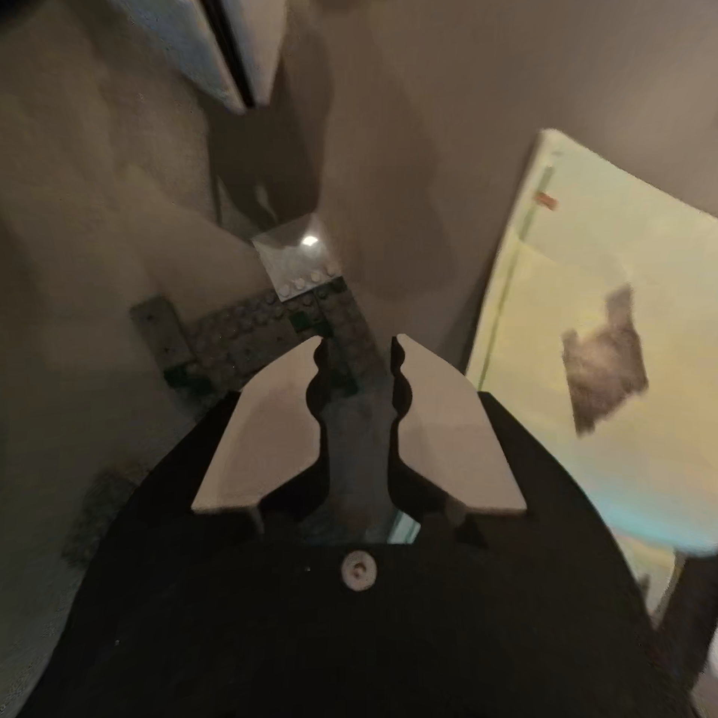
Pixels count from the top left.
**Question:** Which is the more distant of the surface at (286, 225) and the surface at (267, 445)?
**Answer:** the surface at (286, 225)

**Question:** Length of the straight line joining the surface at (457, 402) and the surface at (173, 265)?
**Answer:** Just about 141 millimetres.

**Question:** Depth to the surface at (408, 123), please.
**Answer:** Around 150 millimetres.

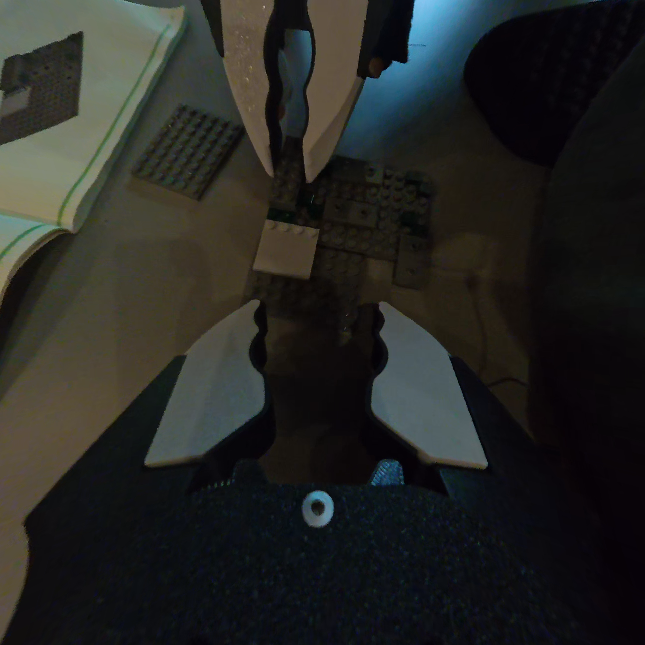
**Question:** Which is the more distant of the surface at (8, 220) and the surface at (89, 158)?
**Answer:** the surface at (89, 158)

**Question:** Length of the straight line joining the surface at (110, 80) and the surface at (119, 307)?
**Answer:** Just about 169 millimetres.

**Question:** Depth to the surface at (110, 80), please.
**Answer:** Around 190 millimetres.

